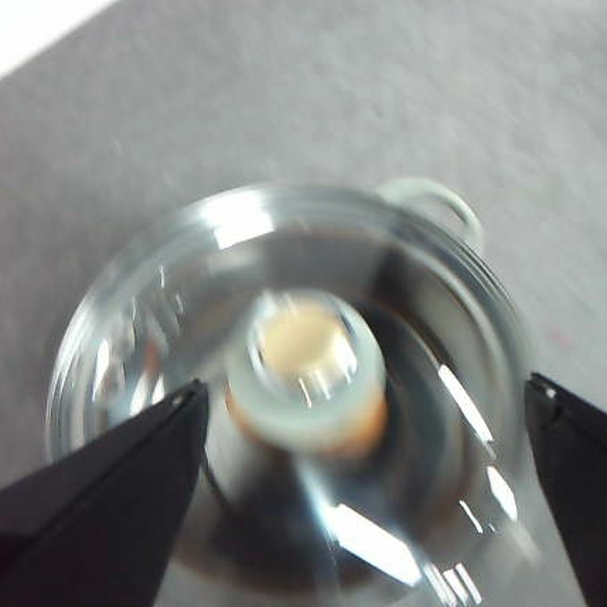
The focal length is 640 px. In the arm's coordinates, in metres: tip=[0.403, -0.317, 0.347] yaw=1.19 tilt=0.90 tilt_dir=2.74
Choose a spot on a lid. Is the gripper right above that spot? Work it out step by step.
Lid: pixel (348, 327)
Where the gripper would land: (356, 575)
Offset right in the picture ≈ -0.004 m
Offset up in the picture ≈ 0.081 m
Picture right, in the arm's axes = (cos(yaw), sin(yaw)) = (cos(1.19), sin(1.19)) = (0.372, 0.928)
Picture up, in the arm's axes = (-sin(yaw), cos(yaw)) = (-0.928, 0.372)
Move = offset right × picture right + offset up × picture up = -0.004 × (0.372, 0.928) + 0.081 × (-0.928, 0.372) = (-0.077, 0.026) m
New position = tip + move = (0.403, -0.317) + (-0.077, 0.026) = (0.326, -0.291) m
Distance to move = √((-0.077)² + 0.026²) = 0.081 m
Lined up (within 0.02 m)? 0.081 ≥ 0.02, so no
